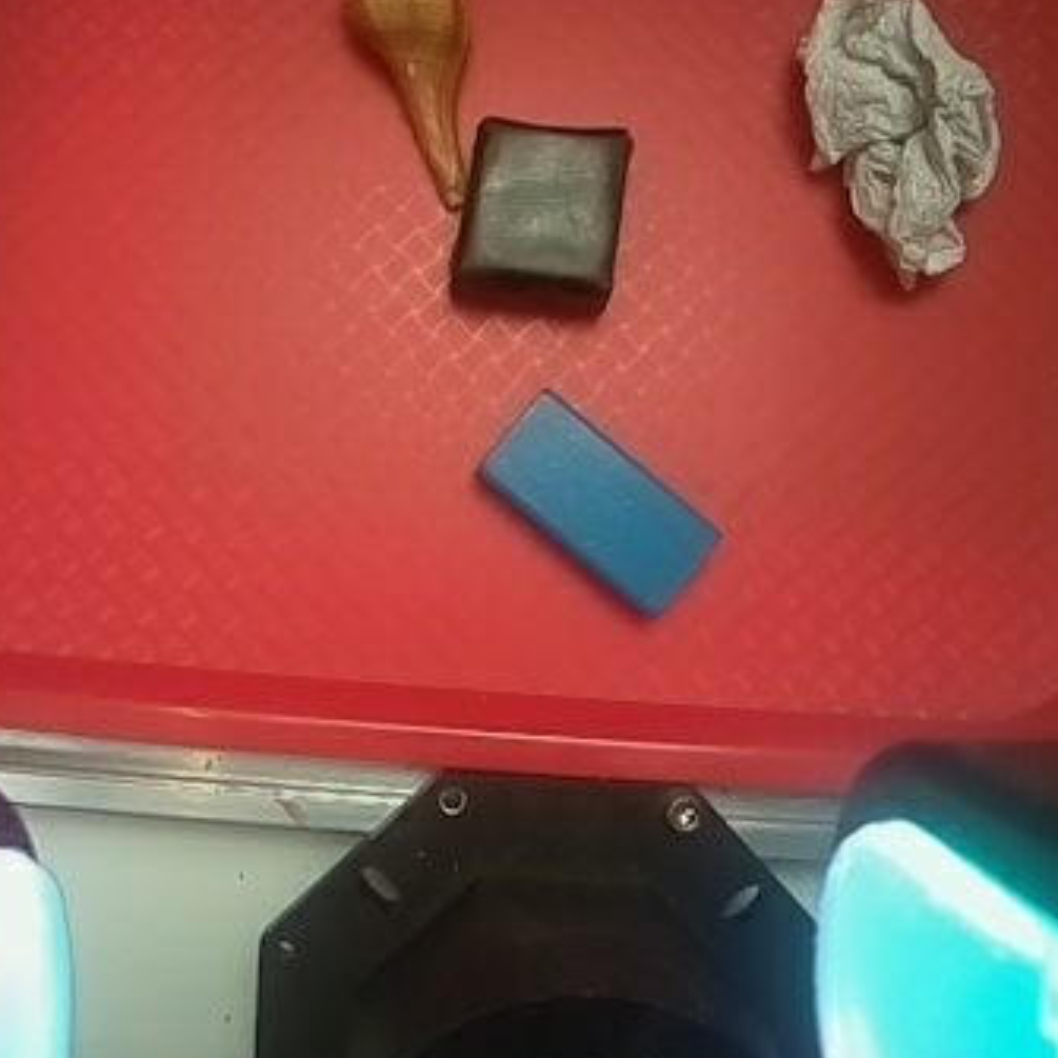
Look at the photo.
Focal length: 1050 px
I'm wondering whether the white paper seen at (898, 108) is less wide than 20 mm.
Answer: No
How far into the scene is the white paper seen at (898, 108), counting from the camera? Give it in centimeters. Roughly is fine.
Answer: 28 cm
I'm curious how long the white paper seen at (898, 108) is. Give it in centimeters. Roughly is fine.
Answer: 7 cm
